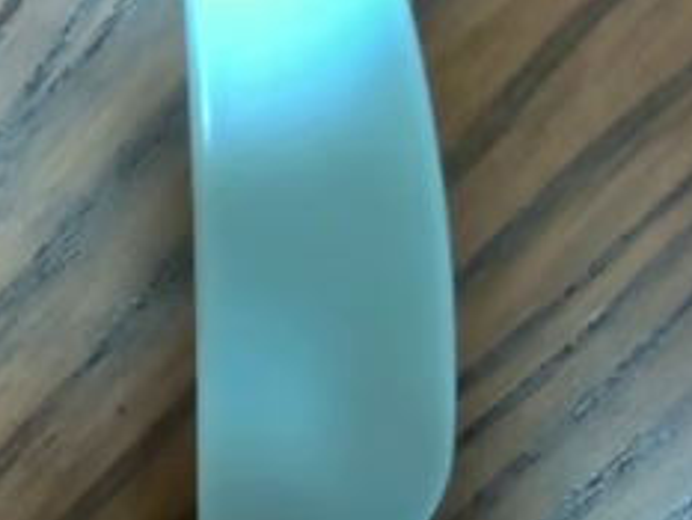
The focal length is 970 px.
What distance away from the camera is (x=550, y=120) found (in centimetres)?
8.5

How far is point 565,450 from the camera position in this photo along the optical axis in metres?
0.090

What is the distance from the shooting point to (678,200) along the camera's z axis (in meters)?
0.086

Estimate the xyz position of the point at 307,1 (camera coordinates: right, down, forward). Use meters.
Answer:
(-0.003, -0.021, 0.082)

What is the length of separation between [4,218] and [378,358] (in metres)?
0.036

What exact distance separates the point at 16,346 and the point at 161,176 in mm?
21

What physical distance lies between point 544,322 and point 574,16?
0.085 feet

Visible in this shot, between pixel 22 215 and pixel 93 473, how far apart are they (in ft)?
0.084

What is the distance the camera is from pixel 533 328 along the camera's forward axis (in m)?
0.088

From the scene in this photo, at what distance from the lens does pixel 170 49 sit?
8.3 centimetres

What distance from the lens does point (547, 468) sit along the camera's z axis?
0.090 m

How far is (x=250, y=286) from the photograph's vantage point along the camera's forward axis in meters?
0.086

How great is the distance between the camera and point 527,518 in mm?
91

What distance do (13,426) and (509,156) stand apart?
5.2cm

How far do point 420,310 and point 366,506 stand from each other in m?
0.019

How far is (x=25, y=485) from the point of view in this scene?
9.0cm

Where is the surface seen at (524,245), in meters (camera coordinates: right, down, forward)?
(0.015, -0.001, 0.087)

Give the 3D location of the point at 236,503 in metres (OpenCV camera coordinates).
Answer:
(-0.010, 0.023, 0.089)
